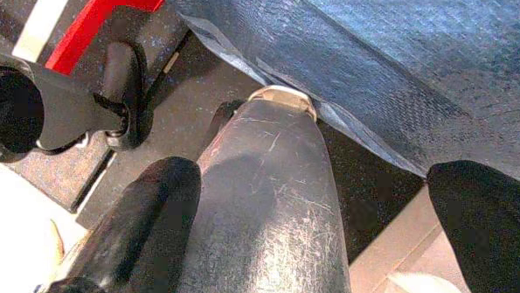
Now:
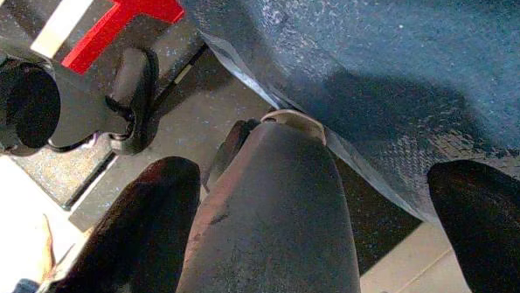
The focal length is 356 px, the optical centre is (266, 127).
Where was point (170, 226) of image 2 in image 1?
on the gripper
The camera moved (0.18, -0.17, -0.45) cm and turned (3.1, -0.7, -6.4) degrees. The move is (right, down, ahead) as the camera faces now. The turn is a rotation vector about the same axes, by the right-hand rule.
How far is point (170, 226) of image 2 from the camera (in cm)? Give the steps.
Match in image 1: it moves with the camera, so can't triangulate
Depth ~ 7.8 cm
